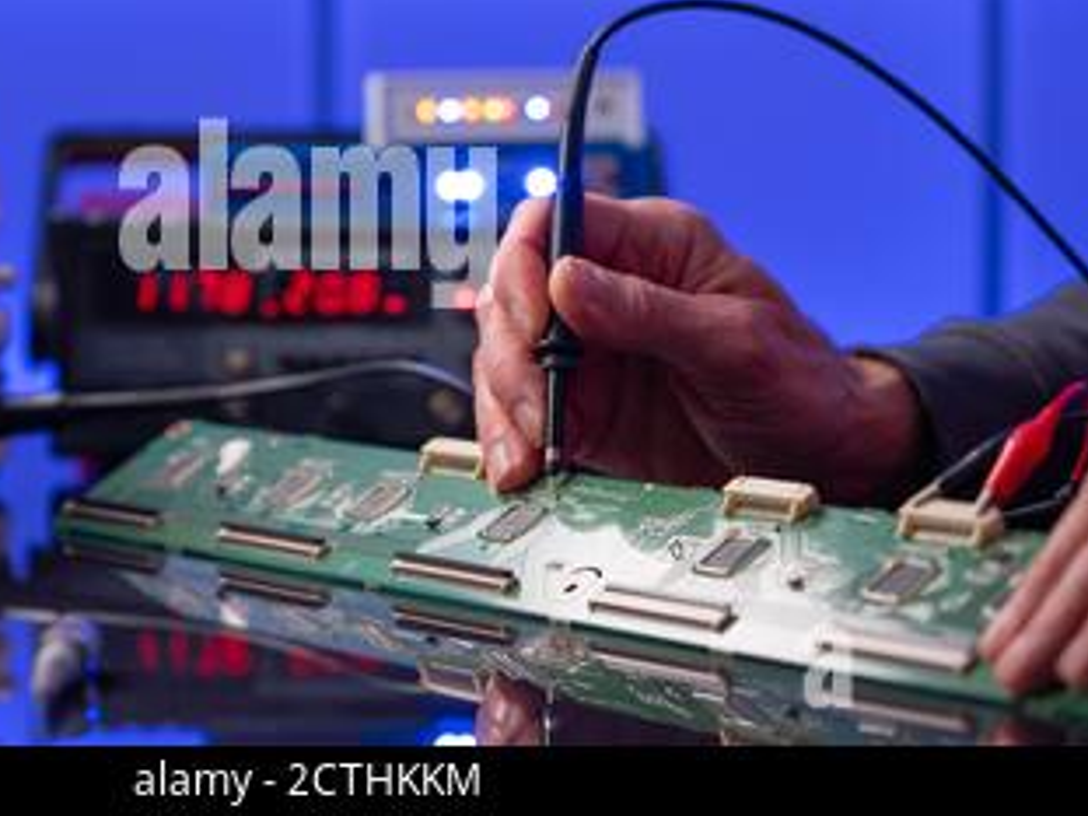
### Calculate the distance from the point at <257, 562> to the red digital display near <278, 295>. (Unit: millimeters)
324 mm

### Depth estimate for the red digital display, please. (Unit: millimeters)
998 mm

### Find the depth of the point at <323, 257>. (Unit: millimeters)
990 mm

### Of the point at <939, 558> and the point at <99, 155>, which has the smaller depth?
the point at <939, 558>

### For this image, determine the depth of the point at <257, 562>. (Unit: millimeters)
680 mm

